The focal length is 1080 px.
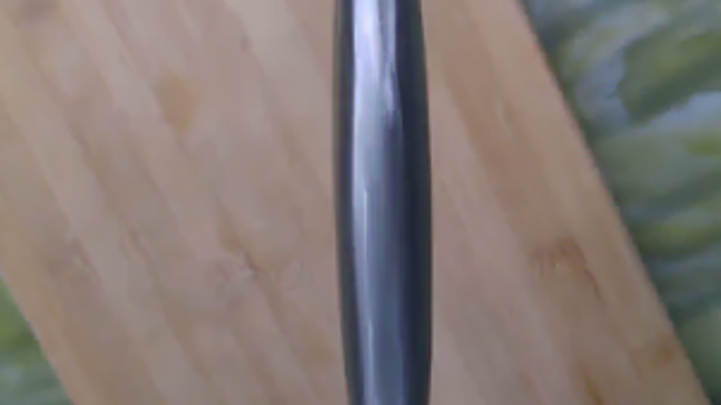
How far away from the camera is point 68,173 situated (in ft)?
1.430

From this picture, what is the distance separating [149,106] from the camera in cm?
42.3

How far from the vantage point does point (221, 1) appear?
1.343 feet

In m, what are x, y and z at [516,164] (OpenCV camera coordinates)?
(0.058, -0.014, 0.401)

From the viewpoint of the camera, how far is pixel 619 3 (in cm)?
39.9

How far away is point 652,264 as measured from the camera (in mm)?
413

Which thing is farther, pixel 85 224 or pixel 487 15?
pixel 85 224

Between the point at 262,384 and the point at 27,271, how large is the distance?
0.350 ft

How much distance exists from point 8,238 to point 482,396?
0.662 feet

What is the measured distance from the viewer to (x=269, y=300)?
1.409 ft

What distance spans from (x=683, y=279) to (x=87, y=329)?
9.43 inches

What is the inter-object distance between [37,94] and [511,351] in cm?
21.0

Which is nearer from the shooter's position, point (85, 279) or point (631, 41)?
point (631, 41)

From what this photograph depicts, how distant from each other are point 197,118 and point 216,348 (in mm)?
93

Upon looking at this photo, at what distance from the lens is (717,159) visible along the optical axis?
40.2 cm

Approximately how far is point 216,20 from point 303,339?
0.420ft

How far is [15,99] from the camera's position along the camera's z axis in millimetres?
434

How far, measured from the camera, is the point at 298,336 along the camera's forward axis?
43.0 cm

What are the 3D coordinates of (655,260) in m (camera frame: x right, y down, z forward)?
(0.114, 0.022, 0.413)

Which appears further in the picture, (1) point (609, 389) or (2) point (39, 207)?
(2) point (39, 207)

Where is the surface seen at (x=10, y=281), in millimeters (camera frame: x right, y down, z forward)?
(-143, 32, 452)
